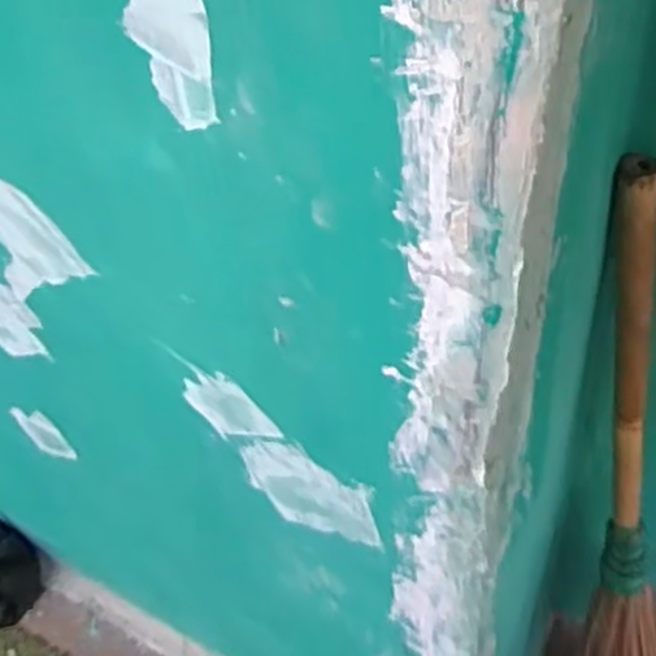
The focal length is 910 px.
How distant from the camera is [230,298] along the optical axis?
0.63m

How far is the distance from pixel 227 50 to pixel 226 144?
0.230ft

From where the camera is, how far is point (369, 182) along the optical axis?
458 mm

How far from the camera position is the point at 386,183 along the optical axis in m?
0.45

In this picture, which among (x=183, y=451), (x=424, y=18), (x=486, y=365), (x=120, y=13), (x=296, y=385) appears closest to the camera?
(x=424, y=18)

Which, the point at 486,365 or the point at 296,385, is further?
the point at 296,385

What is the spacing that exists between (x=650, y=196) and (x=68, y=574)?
1255mm

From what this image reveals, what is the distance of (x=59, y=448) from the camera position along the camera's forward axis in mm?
1125

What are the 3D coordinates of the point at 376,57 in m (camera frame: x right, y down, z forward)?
(0.021, -0.120, 0.390)

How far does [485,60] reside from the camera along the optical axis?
36.1 centimetres

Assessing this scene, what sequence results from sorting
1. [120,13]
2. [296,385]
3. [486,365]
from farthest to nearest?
[296,385], [486,365], [120,13]

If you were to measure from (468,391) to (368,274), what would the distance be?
0.10m

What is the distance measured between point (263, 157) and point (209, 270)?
0.500 ft

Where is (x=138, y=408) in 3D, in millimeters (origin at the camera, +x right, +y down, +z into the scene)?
(-178, 73, 881)

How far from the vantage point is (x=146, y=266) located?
674mm

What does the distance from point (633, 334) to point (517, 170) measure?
0.44 m

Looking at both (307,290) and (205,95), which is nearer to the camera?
(205,95)

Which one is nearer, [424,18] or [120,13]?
[424,18]

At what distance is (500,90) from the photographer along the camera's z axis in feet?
1.21

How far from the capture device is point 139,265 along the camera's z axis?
67.8cm

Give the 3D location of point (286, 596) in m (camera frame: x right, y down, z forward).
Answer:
(-0.045, 0.298, 1.073)

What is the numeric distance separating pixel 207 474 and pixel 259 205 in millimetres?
438

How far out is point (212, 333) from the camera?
0.69 meters
